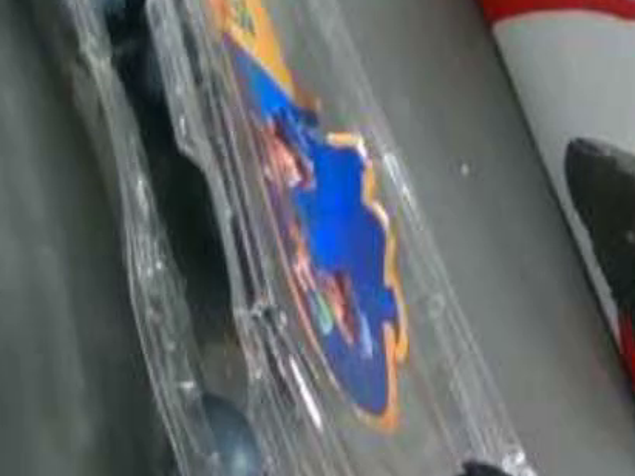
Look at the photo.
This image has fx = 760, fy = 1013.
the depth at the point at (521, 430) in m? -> The point at (521, 430) sits about 0.29m away.
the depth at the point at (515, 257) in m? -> The point at (515, 257) sits about 0.36m away.
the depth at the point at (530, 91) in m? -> The point at (530, 91) sits about 0.46m away.
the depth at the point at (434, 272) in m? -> The point at (434, 272) sits about 0.28m away.
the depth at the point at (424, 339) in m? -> The point at (424, 339) sits about 0.25m away.
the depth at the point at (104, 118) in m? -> The point at (104, 118) sits about 0.16m away.
